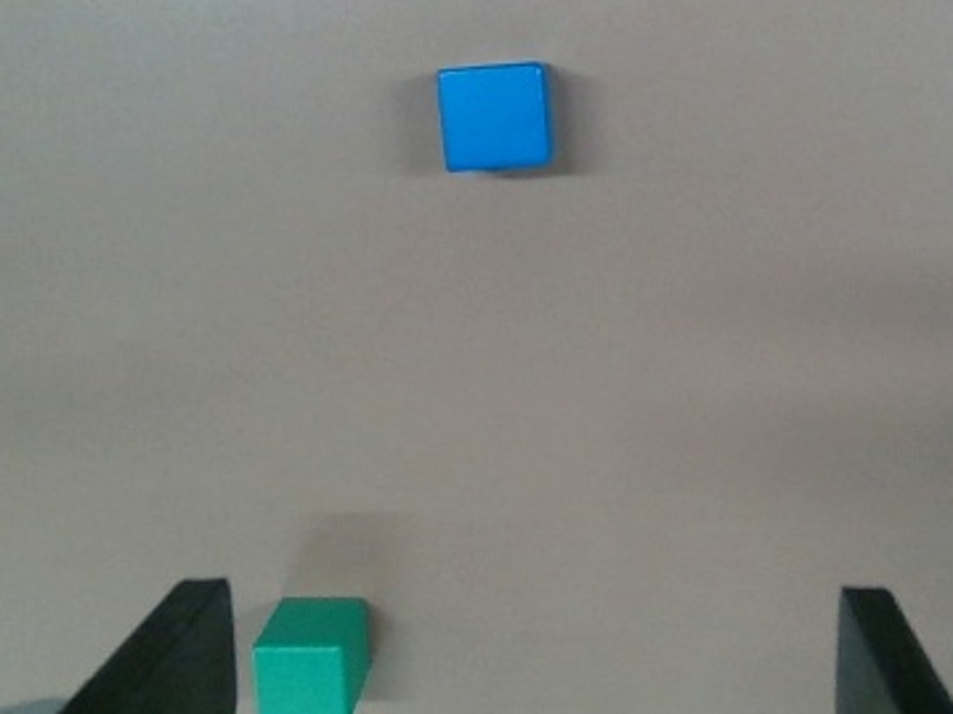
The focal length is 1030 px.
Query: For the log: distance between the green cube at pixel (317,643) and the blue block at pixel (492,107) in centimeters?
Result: around 30cm
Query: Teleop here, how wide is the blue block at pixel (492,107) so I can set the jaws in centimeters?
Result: around 5cm
